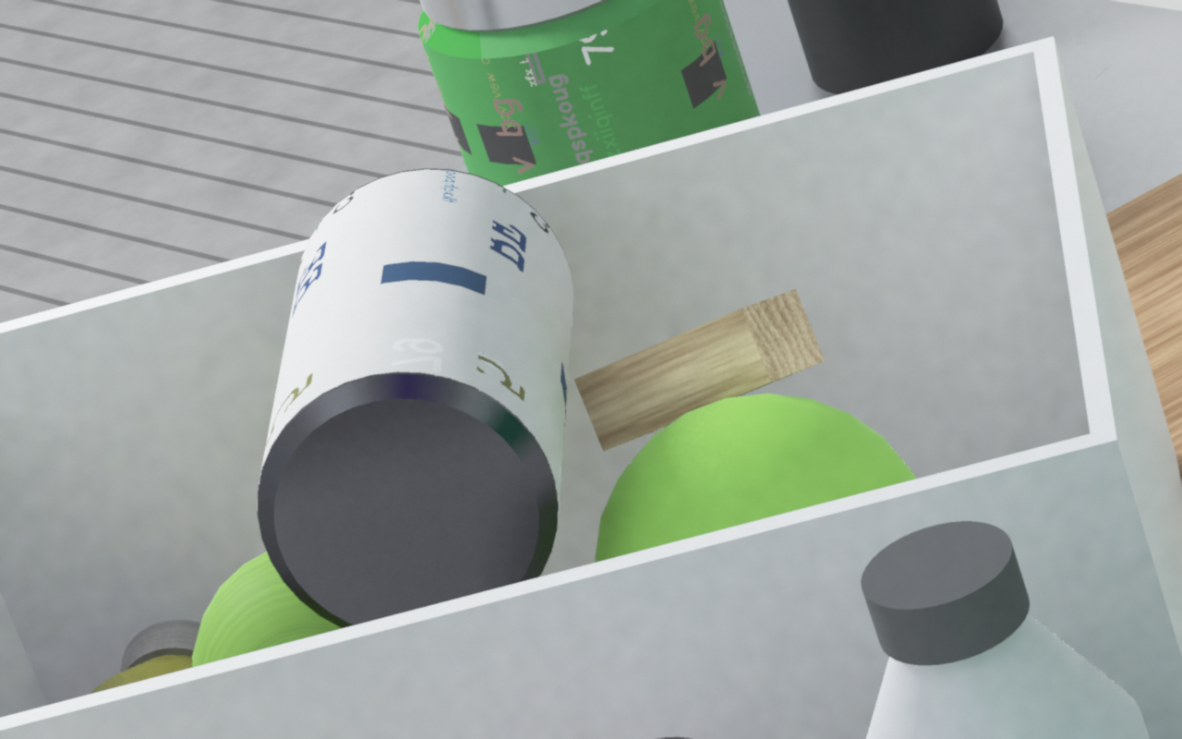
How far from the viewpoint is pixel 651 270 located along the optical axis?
126.8 centimetres

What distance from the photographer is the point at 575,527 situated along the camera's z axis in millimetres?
1303

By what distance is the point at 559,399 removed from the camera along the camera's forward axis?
45.83 inches

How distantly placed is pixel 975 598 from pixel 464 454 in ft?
0.581

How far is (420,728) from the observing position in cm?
110.2

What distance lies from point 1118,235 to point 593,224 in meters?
0.204

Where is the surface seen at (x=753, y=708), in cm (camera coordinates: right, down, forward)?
(3.4, 7.2, 109.9)

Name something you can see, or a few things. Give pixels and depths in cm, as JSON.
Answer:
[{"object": "can", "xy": [419, 400], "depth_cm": 111.7}]

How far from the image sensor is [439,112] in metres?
3.959

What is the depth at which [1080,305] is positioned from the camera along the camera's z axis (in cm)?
112.2

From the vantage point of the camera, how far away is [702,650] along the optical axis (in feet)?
3.583

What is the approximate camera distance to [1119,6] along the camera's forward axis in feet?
5.036

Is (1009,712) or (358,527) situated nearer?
(1009,712)

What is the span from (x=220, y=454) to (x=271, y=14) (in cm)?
295.8

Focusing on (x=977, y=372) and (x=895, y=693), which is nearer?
(x=895, y=693)

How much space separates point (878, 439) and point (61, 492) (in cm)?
24.2

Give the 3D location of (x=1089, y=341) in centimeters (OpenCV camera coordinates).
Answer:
(10.6, -0.6, 110.7)
